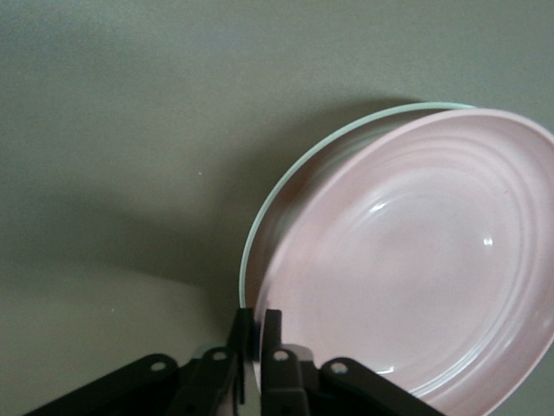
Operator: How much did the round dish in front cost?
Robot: Can't tell from the photo.
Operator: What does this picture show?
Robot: A gripper is at the edge of a round pink dish, with another pale-rimmed round dish partly hidden behind it, on a plain surface.
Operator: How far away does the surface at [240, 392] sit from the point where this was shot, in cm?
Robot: 12.8 cm
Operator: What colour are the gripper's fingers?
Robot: The gripper's fingers are black.
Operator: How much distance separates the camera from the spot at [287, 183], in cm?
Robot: 16.1 cm
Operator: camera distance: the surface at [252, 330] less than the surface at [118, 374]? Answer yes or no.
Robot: no
